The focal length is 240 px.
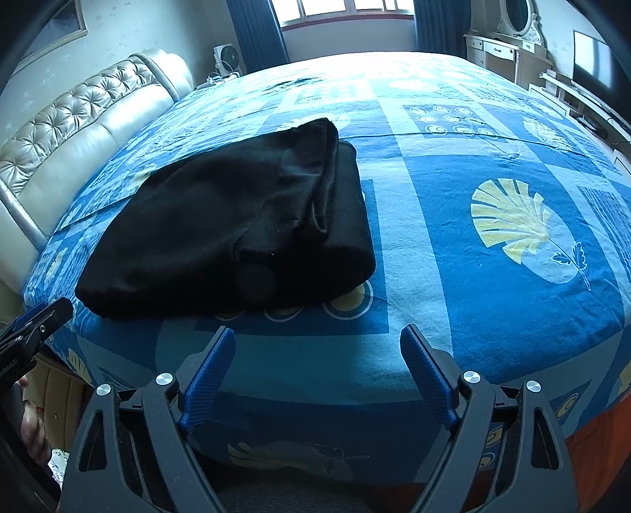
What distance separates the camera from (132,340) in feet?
0.565

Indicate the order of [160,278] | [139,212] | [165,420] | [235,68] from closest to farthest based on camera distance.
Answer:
[165,420]
[160,278]
[139,212]
[235,68]

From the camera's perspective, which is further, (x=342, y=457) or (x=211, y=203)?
(x=211, y=203)

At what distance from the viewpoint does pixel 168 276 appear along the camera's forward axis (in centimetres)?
14.6

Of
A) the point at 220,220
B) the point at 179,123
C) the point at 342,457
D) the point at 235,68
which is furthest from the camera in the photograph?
the point at 235,68

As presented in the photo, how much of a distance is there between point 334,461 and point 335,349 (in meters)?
0.072

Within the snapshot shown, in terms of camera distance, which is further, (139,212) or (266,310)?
(139,212)

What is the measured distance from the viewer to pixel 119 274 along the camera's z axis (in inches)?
6.24

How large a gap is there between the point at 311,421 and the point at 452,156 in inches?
11.74

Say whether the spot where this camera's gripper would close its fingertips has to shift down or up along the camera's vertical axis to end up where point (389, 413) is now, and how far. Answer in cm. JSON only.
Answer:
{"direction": "down", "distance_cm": 4.7}

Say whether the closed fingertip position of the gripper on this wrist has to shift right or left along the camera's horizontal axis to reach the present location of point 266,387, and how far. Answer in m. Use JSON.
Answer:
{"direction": "left", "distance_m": 0.034}

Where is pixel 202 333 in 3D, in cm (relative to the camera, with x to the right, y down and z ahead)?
(-9.0, 5.2, 16.3)

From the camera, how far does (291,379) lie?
13.5 cm

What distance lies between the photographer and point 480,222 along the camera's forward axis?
6.87 inches

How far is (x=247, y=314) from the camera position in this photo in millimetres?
166

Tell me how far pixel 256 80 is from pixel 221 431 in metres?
1.212

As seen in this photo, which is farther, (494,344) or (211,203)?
(211,203)

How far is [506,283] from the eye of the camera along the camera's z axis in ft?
0.451

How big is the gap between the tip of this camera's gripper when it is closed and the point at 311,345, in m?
0.022

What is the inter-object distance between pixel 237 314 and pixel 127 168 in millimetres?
743

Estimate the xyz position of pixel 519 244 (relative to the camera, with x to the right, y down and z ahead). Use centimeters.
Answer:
(16.9, -1.7, 15.3)

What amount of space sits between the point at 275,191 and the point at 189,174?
0.398 feet

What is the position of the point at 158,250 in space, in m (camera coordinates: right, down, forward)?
(-0.133, -0.012, 0.166)

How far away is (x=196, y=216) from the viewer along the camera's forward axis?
0.180 meters

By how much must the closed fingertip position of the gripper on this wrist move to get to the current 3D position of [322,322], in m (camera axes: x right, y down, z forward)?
(0.001, 0.001, 0.024)

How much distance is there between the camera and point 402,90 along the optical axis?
419 mm

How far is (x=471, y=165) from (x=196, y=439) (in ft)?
1.210
